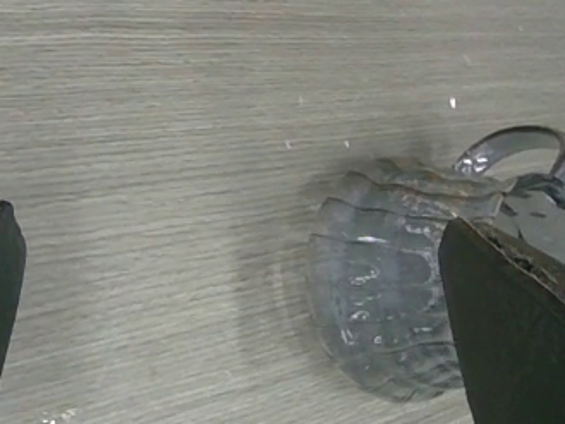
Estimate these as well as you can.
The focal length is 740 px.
sensor-to-pixel (229, 215) distance = 0.32m.
pixel (337, 352) depth = 0.32m.
pixel (170, 38) observed depth = 0.31m.
sensor-to-pixel (301, 64) distance = 0.35m.
pixel (253, 381) observed depth = 0.32m.
pixel (174, 12) depth estimate = 0.31m.
depth reading for pixel (340, 256) = 0.31m.
